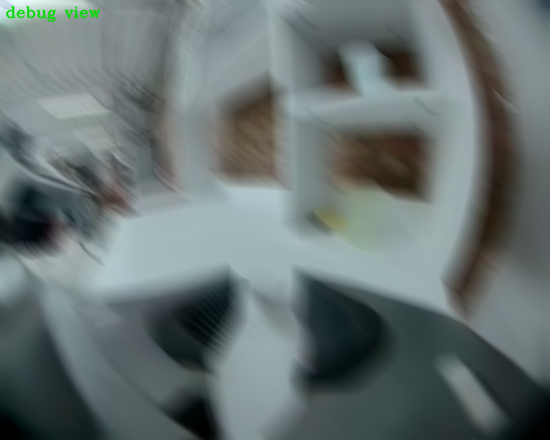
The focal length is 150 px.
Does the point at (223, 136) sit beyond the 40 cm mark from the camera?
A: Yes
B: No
A
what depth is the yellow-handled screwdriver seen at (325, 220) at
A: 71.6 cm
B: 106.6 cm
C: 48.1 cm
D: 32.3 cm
D
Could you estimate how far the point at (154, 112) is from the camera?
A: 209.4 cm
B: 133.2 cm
A
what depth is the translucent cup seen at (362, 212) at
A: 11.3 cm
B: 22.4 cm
B
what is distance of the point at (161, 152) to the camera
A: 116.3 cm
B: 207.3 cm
B
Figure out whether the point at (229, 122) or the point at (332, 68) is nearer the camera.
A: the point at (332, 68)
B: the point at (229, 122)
A
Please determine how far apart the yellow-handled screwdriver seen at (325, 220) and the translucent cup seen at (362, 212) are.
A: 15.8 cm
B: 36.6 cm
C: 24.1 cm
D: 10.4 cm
D
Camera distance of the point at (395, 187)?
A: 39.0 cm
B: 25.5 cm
A
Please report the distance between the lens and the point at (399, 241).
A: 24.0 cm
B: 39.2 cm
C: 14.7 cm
A
